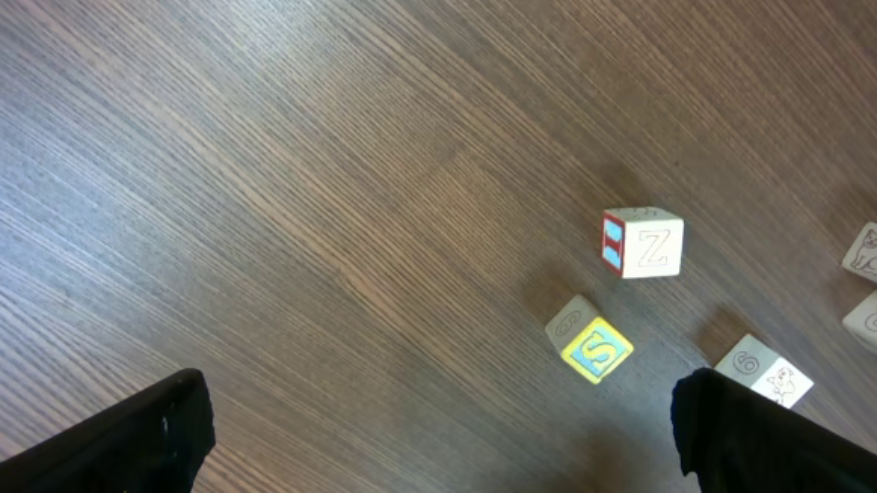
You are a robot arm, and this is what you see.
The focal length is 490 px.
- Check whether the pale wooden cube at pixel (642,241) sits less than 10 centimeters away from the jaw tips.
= no
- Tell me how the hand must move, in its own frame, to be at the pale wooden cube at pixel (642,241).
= 9.5 centimeters to the right; 4.3 centimeters down; 14.3 centimeters forward
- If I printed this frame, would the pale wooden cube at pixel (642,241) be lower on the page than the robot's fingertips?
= no
